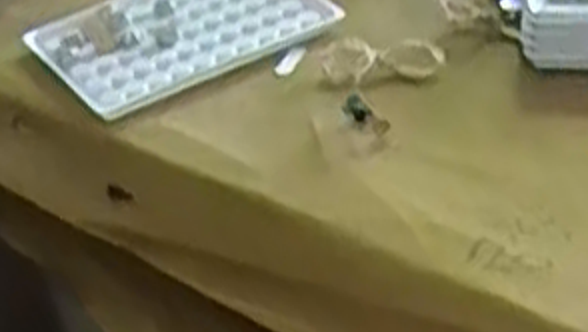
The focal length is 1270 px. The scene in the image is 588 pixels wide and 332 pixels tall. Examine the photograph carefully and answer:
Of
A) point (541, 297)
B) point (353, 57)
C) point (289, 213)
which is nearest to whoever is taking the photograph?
point (541, 297)

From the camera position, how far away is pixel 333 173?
0.515 m

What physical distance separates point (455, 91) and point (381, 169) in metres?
0.061

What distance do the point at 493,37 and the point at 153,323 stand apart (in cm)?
22.1

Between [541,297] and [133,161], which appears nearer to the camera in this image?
[541,297]

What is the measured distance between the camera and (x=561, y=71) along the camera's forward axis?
55.1 centimetres

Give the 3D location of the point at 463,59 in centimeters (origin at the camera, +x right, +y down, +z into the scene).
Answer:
(7.5, -4.7, 56.9)

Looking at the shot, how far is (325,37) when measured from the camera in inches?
23.78

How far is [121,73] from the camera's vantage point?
586 millimetres

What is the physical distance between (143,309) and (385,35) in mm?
190

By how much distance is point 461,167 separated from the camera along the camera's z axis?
0.509 metres

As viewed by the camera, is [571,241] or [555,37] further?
[555,37]

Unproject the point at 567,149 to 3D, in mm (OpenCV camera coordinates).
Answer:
(109, -7, 512)

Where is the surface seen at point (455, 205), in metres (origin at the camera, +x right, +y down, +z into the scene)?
(0.061, 0.015, 0.486)

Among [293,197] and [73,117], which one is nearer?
[293,197]

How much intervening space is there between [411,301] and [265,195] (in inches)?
3.22

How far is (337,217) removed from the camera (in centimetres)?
49.0

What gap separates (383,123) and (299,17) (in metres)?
0.114

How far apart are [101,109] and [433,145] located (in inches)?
5.92

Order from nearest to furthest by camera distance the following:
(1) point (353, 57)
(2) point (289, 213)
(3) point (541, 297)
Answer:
(3) point (541, 297) → (2) point (289, 213) → (1) point (353, 57)

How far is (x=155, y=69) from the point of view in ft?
1.935

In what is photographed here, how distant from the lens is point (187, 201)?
1.751 feet

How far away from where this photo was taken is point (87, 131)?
22.38 inches
